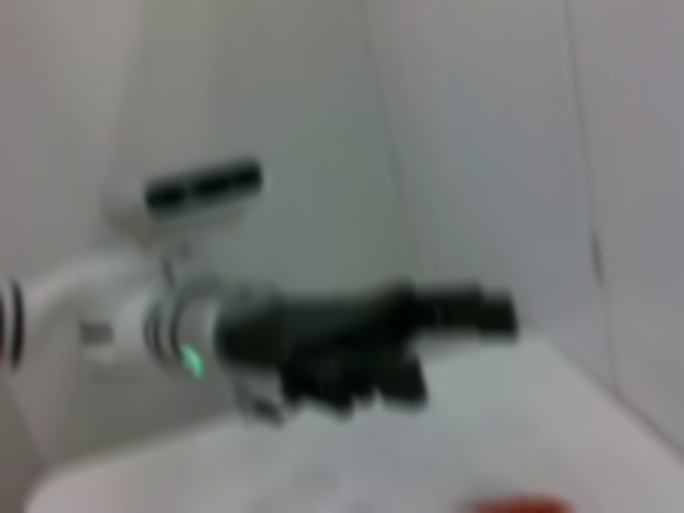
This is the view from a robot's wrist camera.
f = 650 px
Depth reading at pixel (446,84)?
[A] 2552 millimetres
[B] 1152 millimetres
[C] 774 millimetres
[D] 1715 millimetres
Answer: [C]
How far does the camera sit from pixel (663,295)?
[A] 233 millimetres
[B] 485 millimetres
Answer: [B]
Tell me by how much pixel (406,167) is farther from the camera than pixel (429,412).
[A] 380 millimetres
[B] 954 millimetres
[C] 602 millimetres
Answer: [A]
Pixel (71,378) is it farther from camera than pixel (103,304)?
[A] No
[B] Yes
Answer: [B]
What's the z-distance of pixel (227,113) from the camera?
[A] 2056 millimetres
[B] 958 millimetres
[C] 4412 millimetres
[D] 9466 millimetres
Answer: [B]
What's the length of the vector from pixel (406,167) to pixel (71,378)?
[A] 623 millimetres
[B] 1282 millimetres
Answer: [A]
